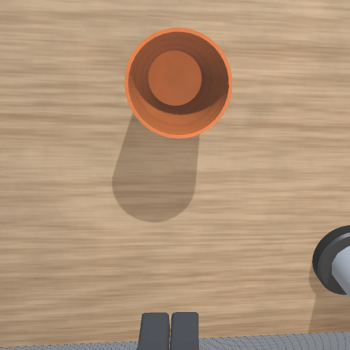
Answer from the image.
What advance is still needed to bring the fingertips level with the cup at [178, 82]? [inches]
Approx. 11.5 inches.
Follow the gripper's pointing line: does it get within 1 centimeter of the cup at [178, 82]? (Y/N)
N.
